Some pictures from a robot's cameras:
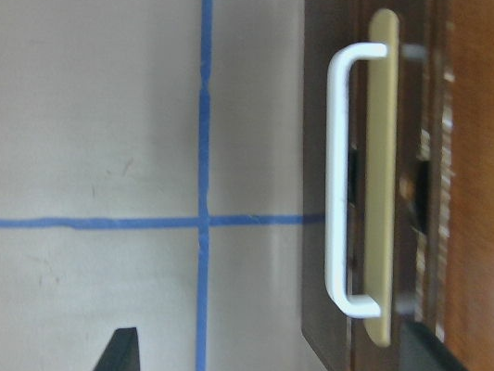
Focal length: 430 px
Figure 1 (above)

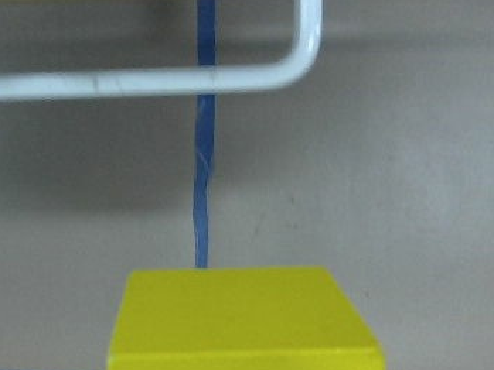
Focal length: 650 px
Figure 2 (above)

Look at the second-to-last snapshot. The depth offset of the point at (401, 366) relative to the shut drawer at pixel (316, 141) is -23.1 centimetres.
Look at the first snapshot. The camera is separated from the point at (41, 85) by 35.7 centimetres.
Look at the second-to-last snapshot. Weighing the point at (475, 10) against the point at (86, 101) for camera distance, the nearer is the point at (475, 10).
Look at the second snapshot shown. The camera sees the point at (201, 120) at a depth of 37.9 centimetres.
